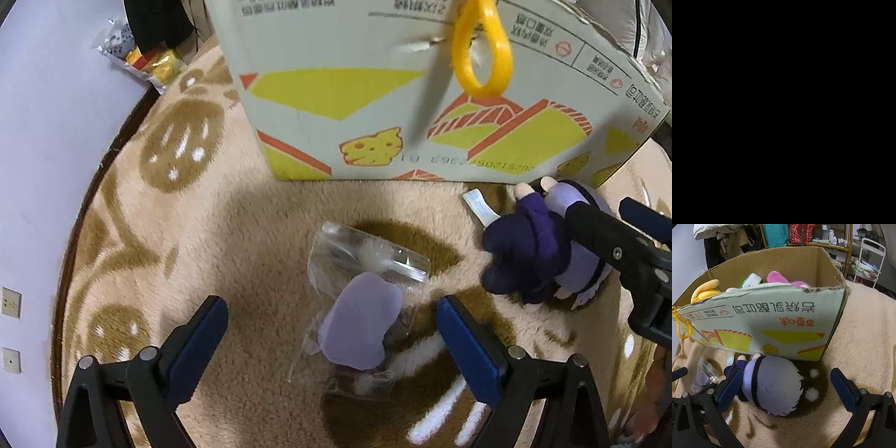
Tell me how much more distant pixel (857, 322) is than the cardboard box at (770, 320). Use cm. 9.1
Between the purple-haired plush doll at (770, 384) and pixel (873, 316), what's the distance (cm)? 24.0
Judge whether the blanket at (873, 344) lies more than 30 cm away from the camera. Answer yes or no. no
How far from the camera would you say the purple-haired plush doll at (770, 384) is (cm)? 9.6
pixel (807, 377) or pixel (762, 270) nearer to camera pixel (807, 377)
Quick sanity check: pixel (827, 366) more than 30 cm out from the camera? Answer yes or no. no
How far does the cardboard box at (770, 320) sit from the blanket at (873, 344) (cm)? 18.4
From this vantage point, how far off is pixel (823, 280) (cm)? 11.8
